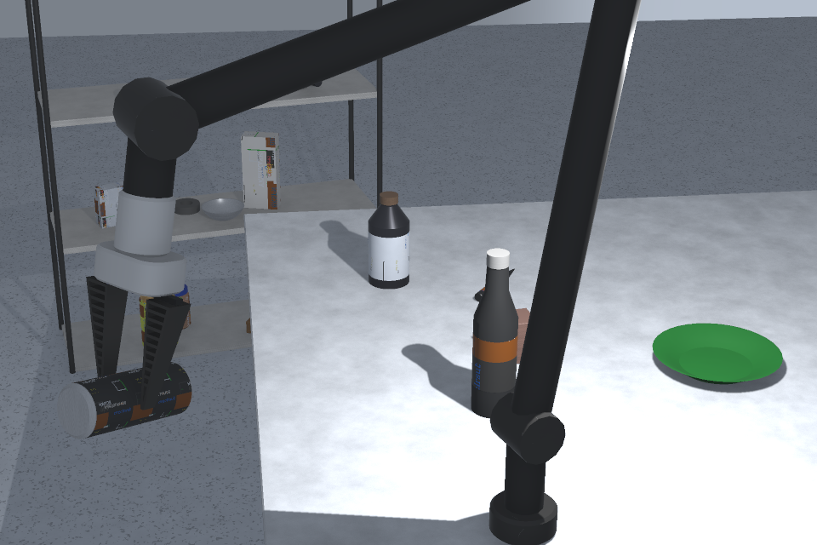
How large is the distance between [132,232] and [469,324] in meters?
0.953

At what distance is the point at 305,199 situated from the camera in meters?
3.593

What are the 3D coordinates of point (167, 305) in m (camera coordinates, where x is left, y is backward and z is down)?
(0.223, -1.325, 0.030)

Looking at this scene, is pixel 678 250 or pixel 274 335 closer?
pixel 274 335

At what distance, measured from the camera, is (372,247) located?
2297 mm

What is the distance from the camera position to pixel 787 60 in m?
5.982

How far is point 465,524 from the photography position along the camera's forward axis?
170.6 cm

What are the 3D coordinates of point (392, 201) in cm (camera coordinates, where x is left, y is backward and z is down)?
(2.5, -227.3, -11.3)

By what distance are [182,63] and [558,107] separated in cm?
159.5

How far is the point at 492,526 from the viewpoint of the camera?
1.679 metres

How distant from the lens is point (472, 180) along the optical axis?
183.01 inches

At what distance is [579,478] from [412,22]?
69.2cm

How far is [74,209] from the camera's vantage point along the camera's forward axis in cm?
352.0

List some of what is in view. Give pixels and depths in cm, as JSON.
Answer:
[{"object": "can", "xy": [119, 402], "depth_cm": 134.3}, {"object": "bottle", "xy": [494, 337], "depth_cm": 188.5}]

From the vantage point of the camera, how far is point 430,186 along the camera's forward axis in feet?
15.079

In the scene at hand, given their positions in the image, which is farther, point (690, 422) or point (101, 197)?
point (101, 197)

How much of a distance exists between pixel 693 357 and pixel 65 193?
2.868m

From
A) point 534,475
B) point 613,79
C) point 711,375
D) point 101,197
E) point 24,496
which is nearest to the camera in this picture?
point 613,79
